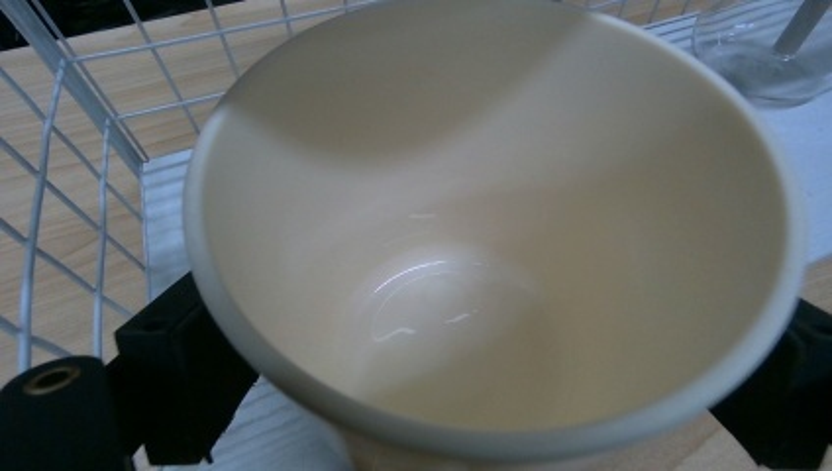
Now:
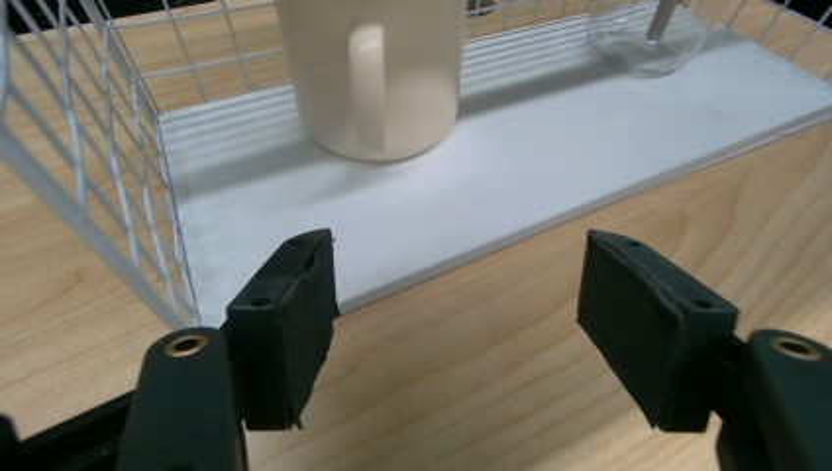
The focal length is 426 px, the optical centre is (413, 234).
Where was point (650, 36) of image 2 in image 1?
[780, 48]
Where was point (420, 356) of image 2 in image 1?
out of view
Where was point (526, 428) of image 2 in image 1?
out of view
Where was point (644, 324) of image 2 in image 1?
on the gripper
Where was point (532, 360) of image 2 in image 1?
out of view
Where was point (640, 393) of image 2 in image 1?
on the gripper
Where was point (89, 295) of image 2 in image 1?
hidden
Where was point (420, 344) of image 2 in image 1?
out of view
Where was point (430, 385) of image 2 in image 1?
out of view
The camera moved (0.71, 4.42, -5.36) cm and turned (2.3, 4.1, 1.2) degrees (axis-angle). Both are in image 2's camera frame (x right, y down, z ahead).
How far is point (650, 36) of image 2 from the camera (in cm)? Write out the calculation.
Match in image 1: (780, 48)
Lens distortion: small
Without the rotation = (780, 48) rotated by (-2.3, -4.1, -1.2) degrees = (721, 71)
Shift in x = 721 − 650 = 71 px
Pixels from centre = 721 − 413 = 308 px
Depth = (focal length × move right − pixels from centre × move ahead) ÷ shift = (426 × 0.71 − 308 × (-5.36)) ÷ 71 = (302.46 − (-1650.88)) ÷ 71 = 1953.34 ÷ 71 = 27.5 cm
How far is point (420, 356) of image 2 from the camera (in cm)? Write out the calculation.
Match in image 1: out of view, so can't triangulate
Depth by eye ≈ 17.1 cm
